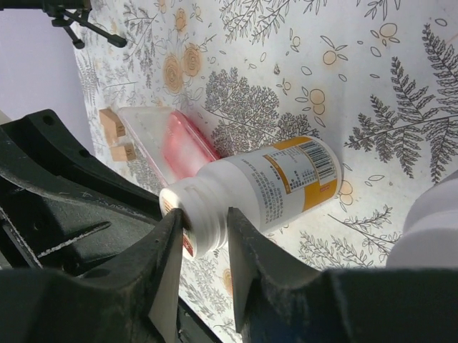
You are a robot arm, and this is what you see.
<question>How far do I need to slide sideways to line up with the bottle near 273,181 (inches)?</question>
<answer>right 1.4 in</answer>
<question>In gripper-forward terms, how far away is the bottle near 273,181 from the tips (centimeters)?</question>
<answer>about 2.0 cm</answer>
